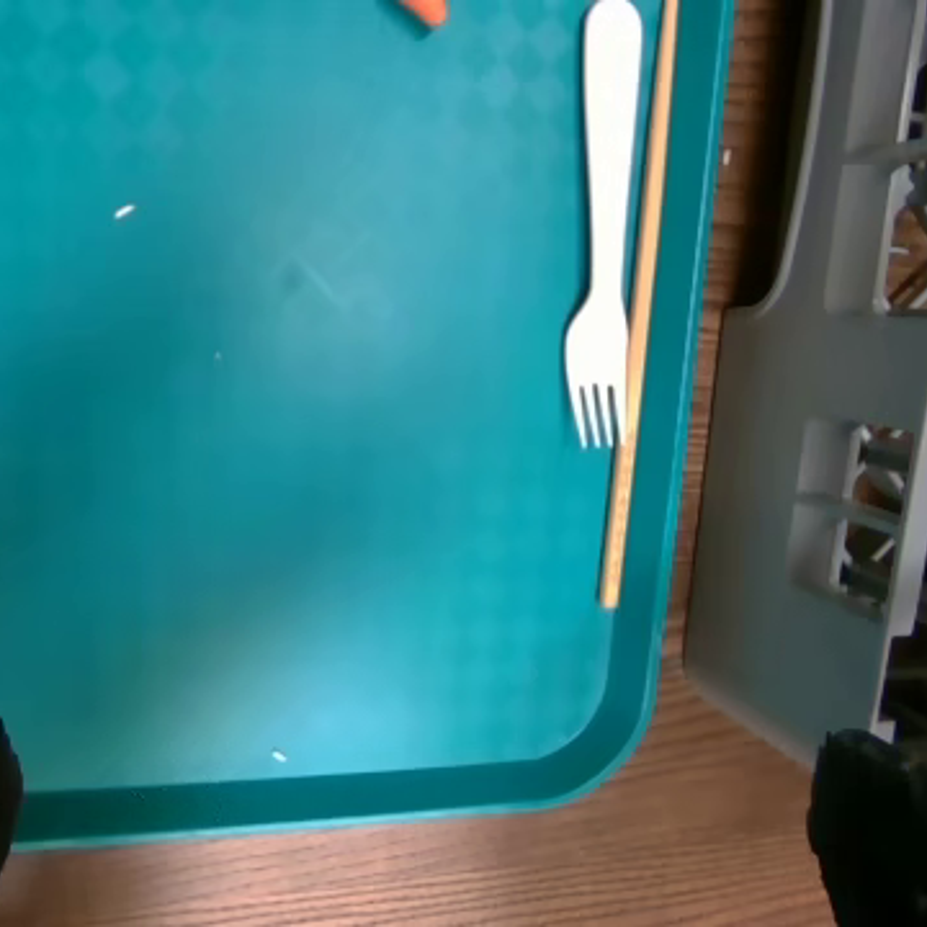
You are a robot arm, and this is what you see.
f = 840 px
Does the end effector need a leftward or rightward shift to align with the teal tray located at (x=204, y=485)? left
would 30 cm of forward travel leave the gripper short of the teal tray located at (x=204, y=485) no
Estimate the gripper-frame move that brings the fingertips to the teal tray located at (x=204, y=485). left by 7.6 cm, down by 6.6 cm, forward by 19.6 cm
